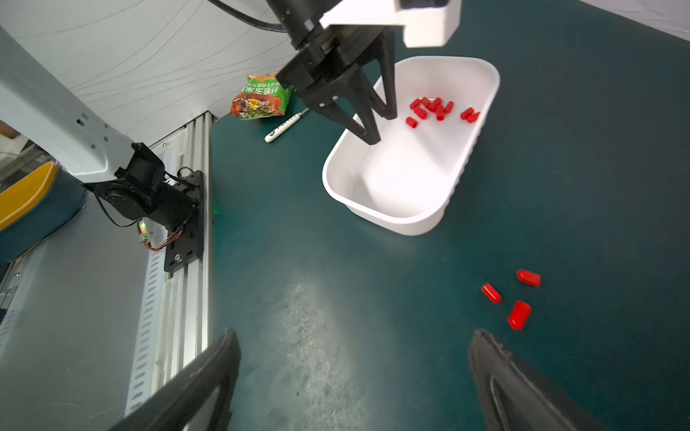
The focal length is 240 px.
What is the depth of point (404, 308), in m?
0.28
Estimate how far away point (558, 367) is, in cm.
21.7
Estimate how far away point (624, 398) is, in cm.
19.7
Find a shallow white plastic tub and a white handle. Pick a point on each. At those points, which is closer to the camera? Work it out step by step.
Shallow white plastic tub: at (394, 180), depth ≈ 36.5 cm
White handle: at (295, 117), depth ≈ 50.9 cm
Comparison: 36.5 < 50.9
Closer: shallow white plastic tub
